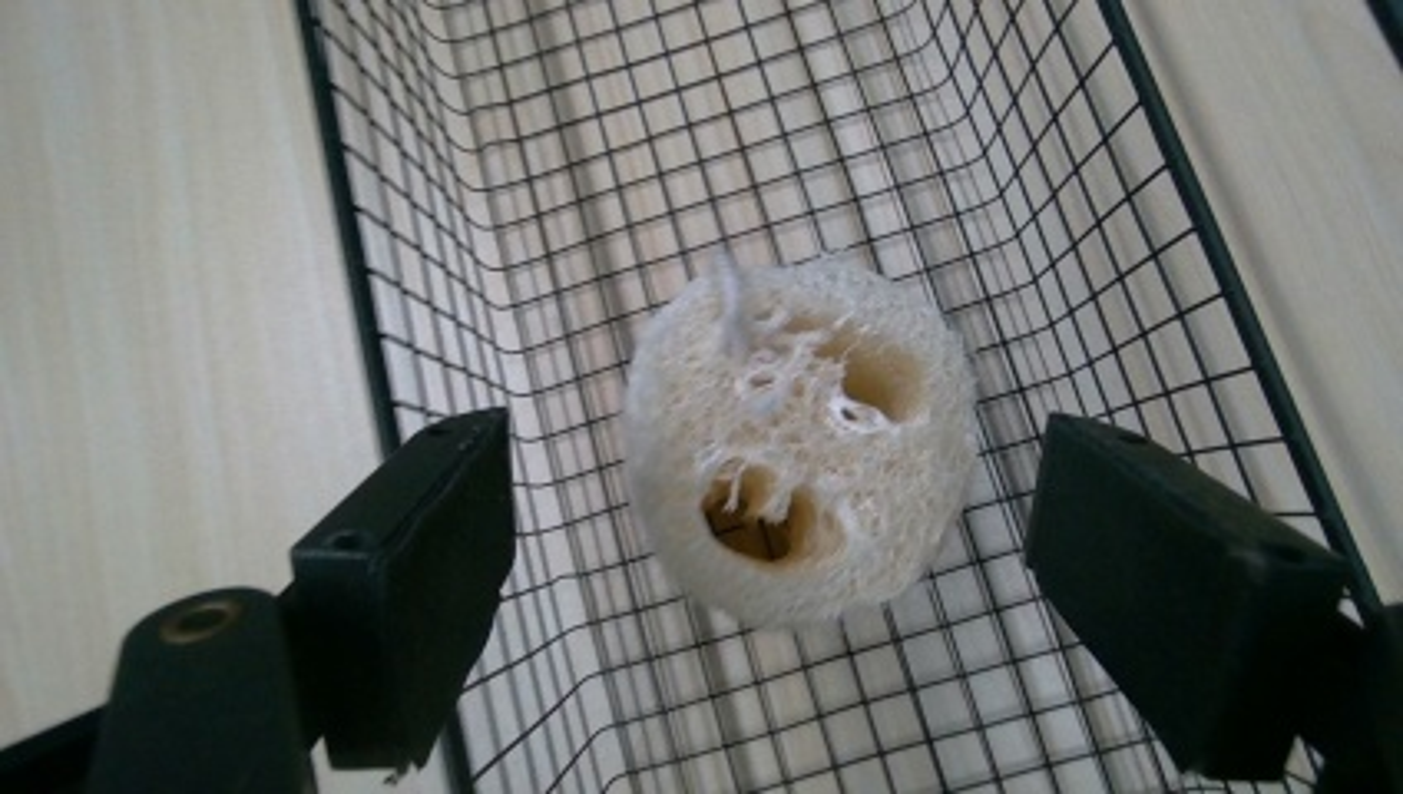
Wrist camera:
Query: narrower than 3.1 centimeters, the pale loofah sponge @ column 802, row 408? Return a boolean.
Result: false
